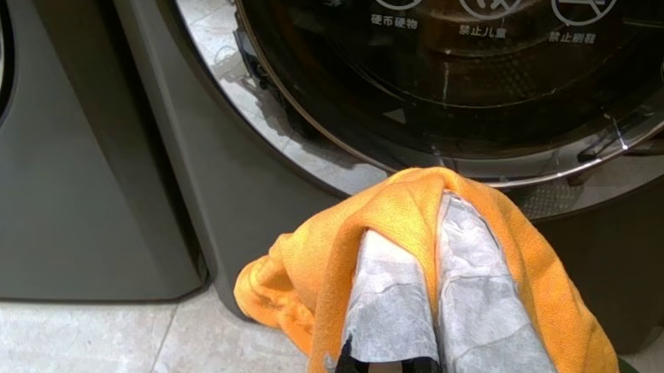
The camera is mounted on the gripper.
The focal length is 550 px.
Estimate the distance from the camera to the door at pixel (513, 52). Report lengths in cm. Roughly is fine. Answer: 48
How far into the scene is the surface at (419, 76), counting from the camera, in cm? Roughly is fine. Answer: 51
Tell me: the surface at (91, 271) or the surface at (50, 179), which is nearer the camera? Answer: surface at (50, 179)
